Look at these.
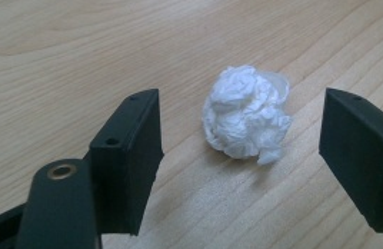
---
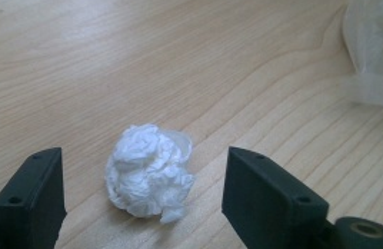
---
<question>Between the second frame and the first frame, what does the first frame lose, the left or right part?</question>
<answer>Right.</answer>
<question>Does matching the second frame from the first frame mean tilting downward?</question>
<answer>No.</answer>
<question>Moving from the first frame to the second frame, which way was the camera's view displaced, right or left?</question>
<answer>Right.</answer>
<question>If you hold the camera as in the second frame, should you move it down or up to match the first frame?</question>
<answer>Down.</answer>
